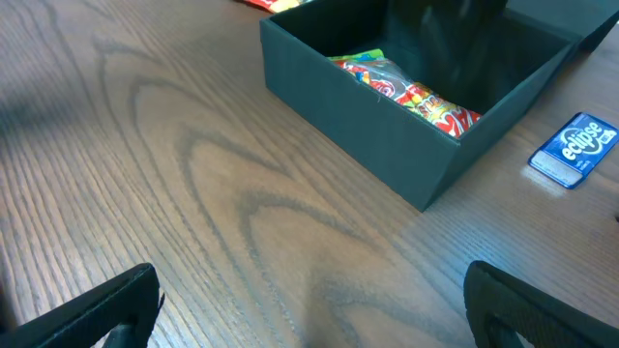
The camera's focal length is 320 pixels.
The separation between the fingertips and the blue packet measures 27.0 centimeters.
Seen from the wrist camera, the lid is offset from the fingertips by 24.9 centimeters right.
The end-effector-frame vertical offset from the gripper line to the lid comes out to 8.1 centimeters up.
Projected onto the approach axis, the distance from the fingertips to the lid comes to 24.0 centimeters.
